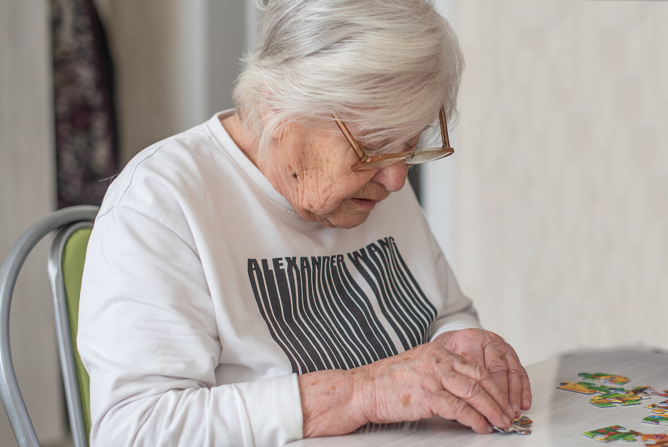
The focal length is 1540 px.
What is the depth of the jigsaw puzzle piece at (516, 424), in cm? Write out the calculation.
Edges: (493, 426), (531, 426)
True size ~ 4.2 cm
Apparent size = 531 - 493 = 38 px
Depth = focal length * true size / apparent size = 1540 * 4.2 / 38 = 170.2 cm
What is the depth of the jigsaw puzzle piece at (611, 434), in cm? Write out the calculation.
Edges: (584, 435), (640, 432)
True size ~ 6.2 cm
Apparent size = sqrt((640 - 584)**2 + (435 - 432)**2) = 56 px
Depth = focal length * true size / apparent size = 1540 * 6.2 / 56 = 170.5 cm
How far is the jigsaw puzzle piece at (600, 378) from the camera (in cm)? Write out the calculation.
Edges: (578, 374), (629, 381)
True size ~ 6.6 cm
Apparent size = sqrt((629 - 578)**2 + (381 - 374)**2) = 51 px
Depth = focal length * true size / apparent size = 1540 * 6.6 / 51 = 199.3 cm
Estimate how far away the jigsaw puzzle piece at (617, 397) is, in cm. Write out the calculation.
Edges: (589, 400), (649, 394)
True size ~ 7.2 cm
Apparent size = sqrt((649 - 589)**2 + (400 - 394)**2) = 60 px
Depth = focal length * true size / apparent size = 1540 * 7.2 / 60 = 184.8 cm
